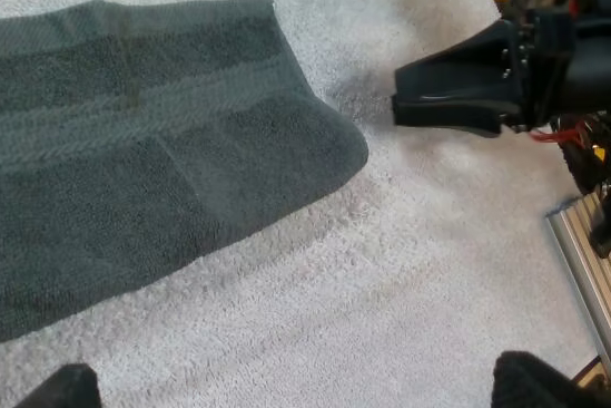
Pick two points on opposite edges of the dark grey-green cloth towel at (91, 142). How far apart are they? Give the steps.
Physical size ~ 14.2 cm
Edges: (47, 15), (141, 285)
Apparent size = sqrt((141 - 47)**2 + (285 - 15)**2) = 286 px
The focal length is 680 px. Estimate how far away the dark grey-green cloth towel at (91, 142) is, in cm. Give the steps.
Distance from the camera = focal length * physical size / apparent size = 680 * 14.2 / 286 = 33.8 cm
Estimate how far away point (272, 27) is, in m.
0.434
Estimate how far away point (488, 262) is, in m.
0.501
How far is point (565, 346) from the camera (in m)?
0.531
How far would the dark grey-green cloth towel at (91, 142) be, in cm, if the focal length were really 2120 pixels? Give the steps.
Distance from the camera = focal length * physical size / apparent size = 2120 * 14.2 / 286 = 105.3 cm
